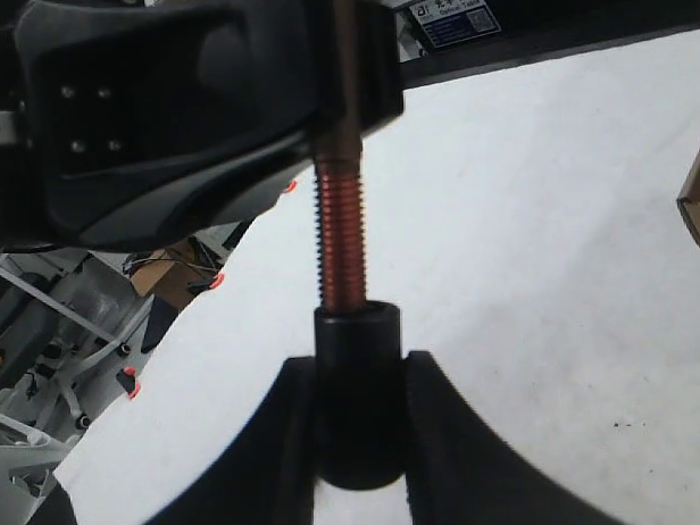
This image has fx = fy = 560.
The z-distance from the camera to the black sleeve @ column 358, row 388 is 0.107 metres.
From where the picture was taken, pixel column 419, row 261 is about 0.452 metres away.
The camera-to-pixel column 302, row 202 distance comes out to 0.663 metres.
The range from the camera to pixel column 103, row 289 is 2.340 metres.
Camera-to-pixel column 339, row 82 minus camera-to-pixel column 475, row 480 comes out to 0.029 metres.
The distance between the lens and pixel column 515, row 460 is 0.082 metres.
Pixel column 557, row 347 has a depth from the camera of 0.326 metres.
